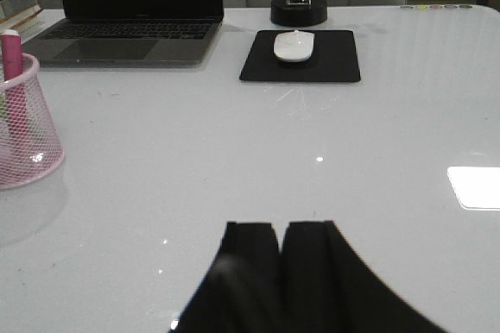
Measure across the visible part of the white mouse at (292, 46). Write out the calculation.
True size ≈ 5.7 cm
Edge pixels: (274, 46), (313, 46)
Size in pixels = 313 − 274 = 39 px
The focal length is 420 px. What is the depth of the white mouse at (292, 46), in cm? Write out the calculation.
Depth = focal length × true size / size in pixels = 420 × 5.7 / 39 = 61.4 cm
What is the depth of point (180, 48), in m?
0.657
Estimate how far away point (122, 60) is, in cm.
62.4
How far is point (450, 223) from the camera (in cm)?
34.1
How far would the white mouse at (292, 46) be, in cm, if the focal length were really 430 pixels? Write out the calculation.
Depth = focal length × true size / size in pixels = 430 × 5.7 / 39 = 62.8 cm
